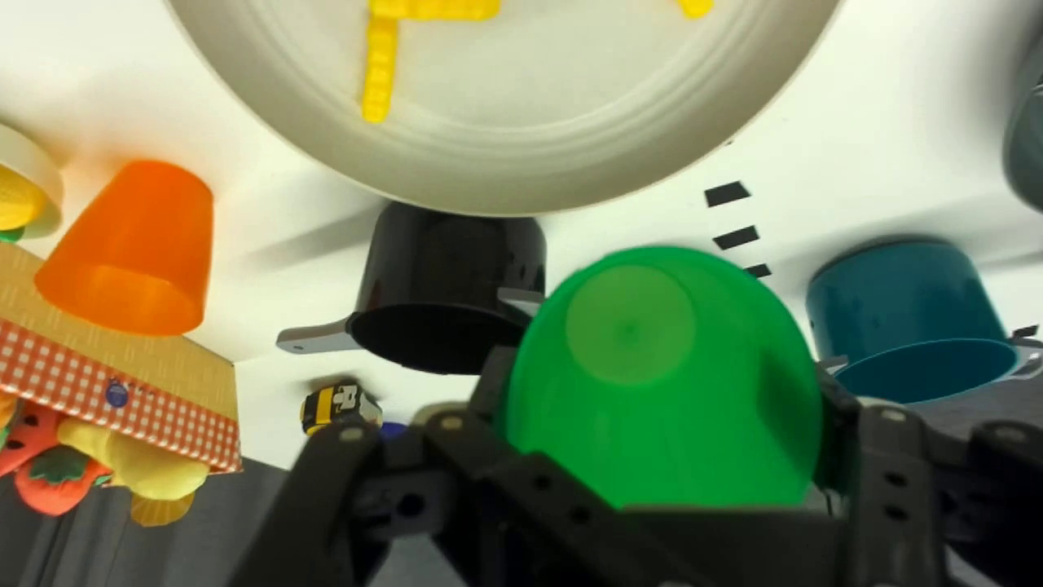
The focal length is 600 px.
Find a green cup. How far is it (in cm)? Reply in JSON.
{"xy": [664, 396], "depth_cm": 15.7}
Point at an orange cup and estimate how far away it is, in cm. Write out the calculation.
Pixel: (107, 292)
Endpoints: (114, 329), (140, 161)
Span in the image = sqrt((140 - 114)**2 + (329 - 161)**2) = 170 px
Physical span ~ 9.6 cm
Depth = focal length * physical span / span in the image = 600 * 9.6 / 170 = 33.9 cm
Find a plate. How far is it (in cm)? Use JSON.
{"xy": [566, 99], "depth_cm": 29.3}
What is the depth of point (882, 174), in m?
0.350
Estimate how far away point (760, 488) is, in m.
0.143
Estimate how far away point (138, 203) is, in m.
0.318
